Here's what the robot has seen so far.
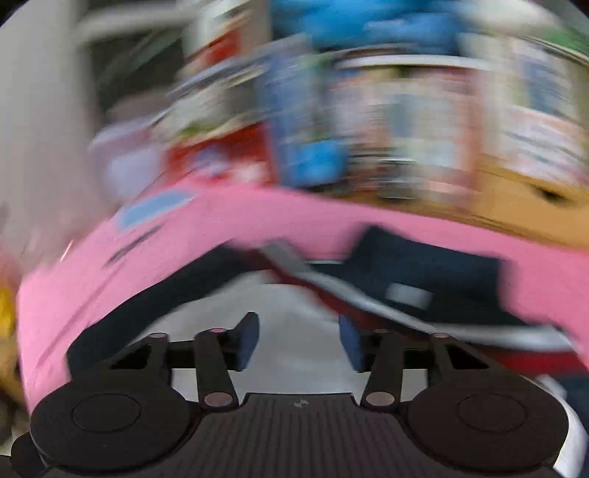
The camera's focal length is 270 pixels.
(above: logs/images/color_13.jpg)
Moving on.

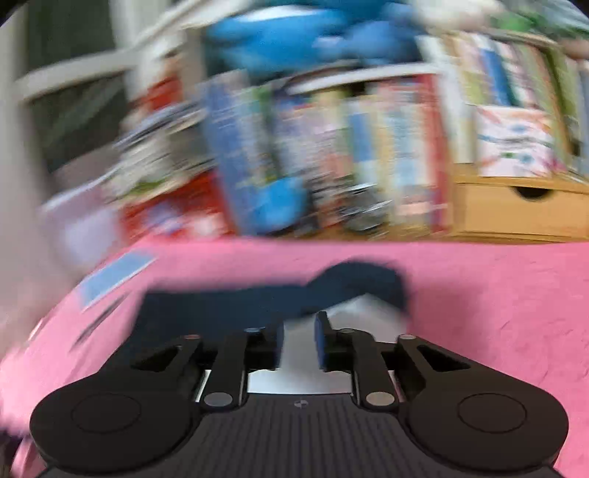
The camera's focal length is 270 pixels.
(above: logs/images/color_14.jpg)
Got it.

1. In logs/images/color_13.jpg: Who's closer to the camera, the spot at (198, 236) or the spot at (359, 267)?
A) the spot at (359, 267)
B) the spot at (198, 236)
A)
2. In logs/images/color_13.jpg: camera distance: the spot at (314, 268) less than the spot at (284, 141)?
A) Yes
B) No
A)
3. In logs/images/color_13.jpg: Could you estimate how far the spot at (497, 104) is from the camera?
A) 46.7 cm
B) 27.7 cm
B)
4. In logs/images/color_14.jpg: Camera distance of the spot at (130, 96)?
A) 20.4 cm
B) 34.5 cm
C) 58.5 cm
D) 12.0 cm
C)
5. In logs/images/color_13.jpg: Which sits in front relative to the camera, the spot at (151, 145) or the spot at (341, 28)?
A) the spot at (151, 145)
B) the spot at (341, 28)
B)
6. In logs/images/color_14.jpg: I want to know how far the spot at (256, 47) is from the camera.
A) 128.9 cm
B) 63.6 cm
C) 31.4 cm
C)
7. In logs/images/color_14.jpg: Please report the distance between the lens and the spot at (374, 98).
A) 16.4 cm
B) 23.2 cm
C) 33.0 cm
C)
